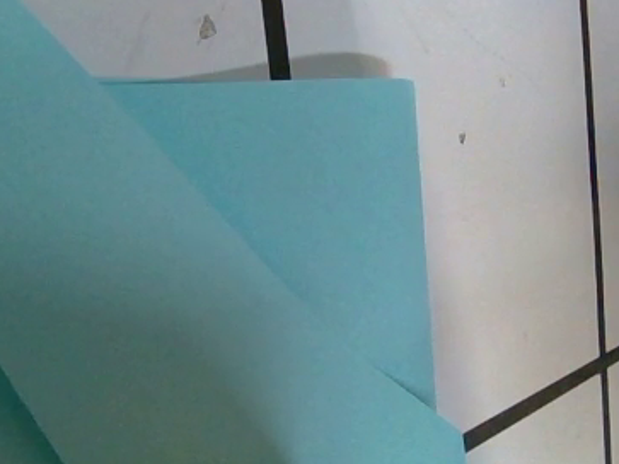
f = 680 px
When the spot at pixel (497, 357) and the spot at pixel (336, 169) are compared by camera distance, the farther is the spot at pixel (497, 357).
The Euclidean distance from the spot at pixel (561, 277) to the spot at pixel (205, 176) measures 0.099 m.
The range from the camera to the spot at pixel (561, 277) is 0.154 m.
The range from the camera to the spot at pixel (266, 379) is 0.091 m.
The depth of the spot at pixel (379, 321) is 0.110 m.
